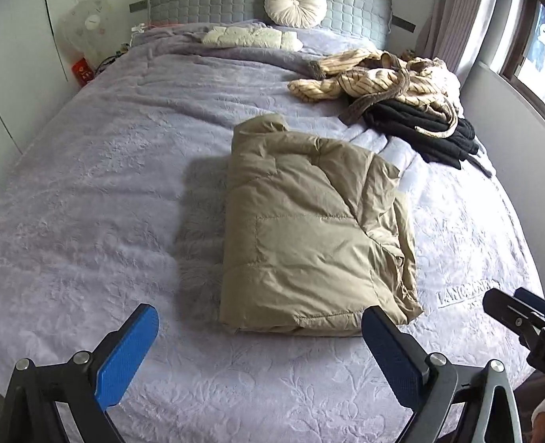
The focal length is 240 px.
If you stretched a string from point 195,299 straight to point 285,336, how long would it be, in cm? Answer in a sentence.
Answer:
Measured point to point, point 195,299 and point 285,336 are 14 cm apart.
which is nearer, point 113,229 or point 283,80
Answer in a sentence.
Answer:
Comparing point 113,229 with point 283,80, the nearer to the camera is point 113,229.
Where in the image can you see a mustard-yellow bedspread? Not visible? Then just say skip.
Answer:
skip
Where in the image can you see a cream-and-brown striped garment? Not visible? Then just say skip.
Answer:
374,77
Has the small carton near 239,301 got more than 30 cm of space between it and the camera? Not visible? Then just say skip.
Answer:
skip
Find the lavender bedspread. Give the pixel, then the depth in cm. Not visible? Then just say skip.
Answer:
98,203, 43 cm
